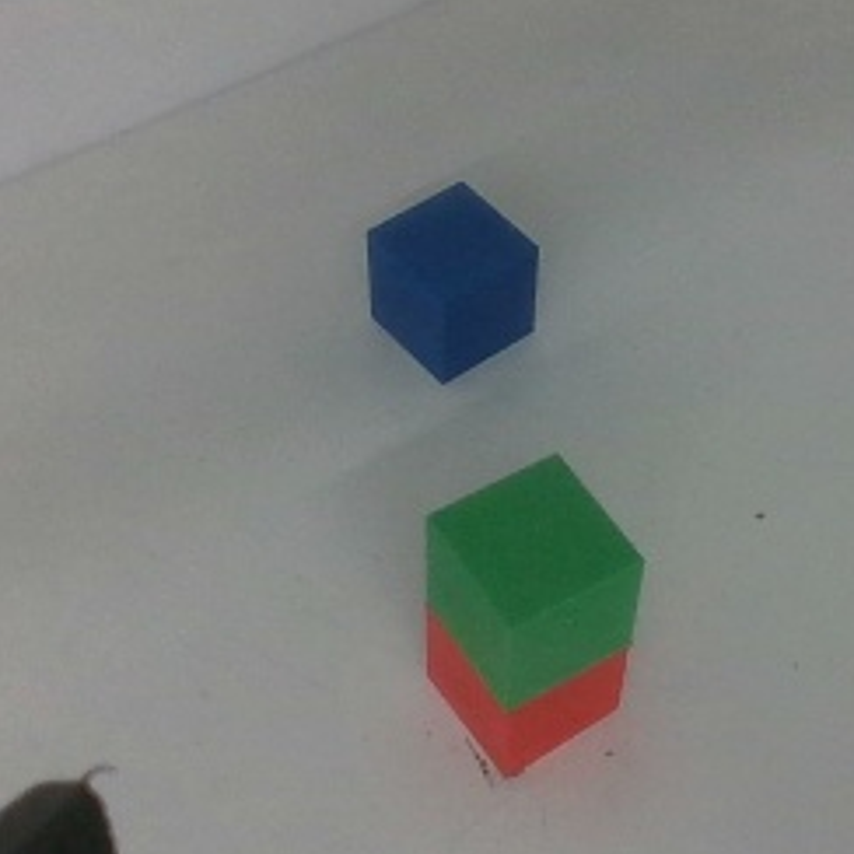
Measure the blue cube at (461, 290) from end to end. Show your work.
Physical span ≈ 6.8 cm
Edges: (410, 206), (497, 350)
Span in the image = √((497 - 410)² + (350 - 206)²) = 168 px
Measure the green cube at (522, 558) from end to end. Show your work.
Physical span ≈ 6.7 cm
Edges: (483, 489), (583, 666)
Span in the image = √((583 - 483)² + (666 - 489)²) = 203 px
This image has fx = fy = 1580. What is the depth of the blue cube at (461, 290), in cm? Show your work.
Distance from the camera = focal length · physical span / span in the image = 1580 · 6.8 / 168 = 64.0 cm
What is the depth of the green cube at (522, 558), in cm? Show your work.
Distance from the camera = focal length · physical span / span in the image = 1580 · 6.7 / 203 = 52.1 cm
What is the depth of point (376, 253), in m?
0.638
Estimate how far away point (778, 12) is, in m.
0.792
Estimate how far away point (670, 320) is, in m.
0.673
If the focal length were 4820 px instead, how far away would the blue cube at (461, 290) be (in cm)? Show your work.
Distance from the camera = focal length · physical span / span in the image = 4820 · 6.8 / 168 = 195.1 cm
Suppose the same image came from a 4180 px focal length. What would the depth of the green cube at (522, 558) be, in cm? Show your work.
Distance from the camera = focal length · physical span / span in the image = 4180 · 6.7 / 203 = 138.0 cm
